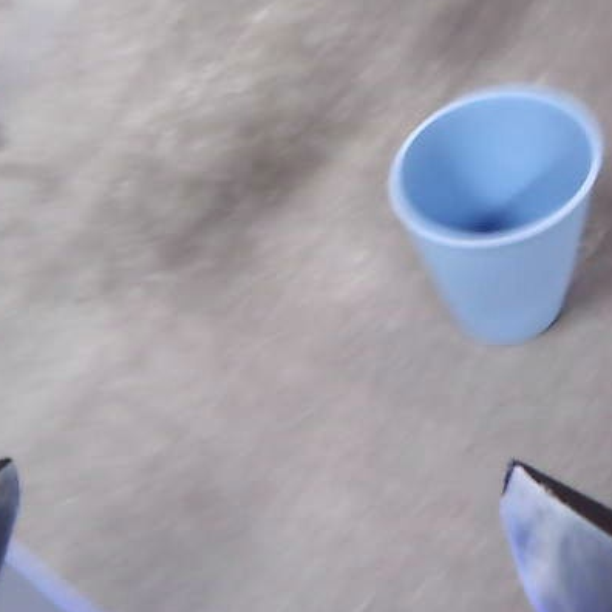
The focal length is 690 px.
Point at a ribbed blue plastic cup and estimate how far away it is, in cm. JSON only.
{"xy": [493, 175], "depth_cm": 33.5}
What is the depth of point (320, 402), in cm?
38.4
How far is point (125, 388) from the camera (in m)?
0.437
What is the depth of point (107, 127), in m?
0.574
